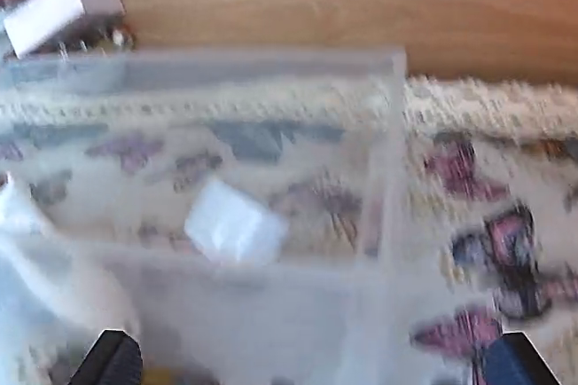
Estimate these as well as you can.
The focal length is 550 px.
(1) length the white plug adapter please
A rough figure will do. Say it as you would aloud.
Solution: Forty-five millimetres.
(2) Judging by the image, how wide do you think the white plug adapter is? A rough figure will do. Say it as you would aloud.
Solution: Thirty-one millimetres.
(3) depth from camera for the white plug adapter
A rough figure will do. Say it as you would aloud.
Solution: Two hundred twenty-nine millimetres.
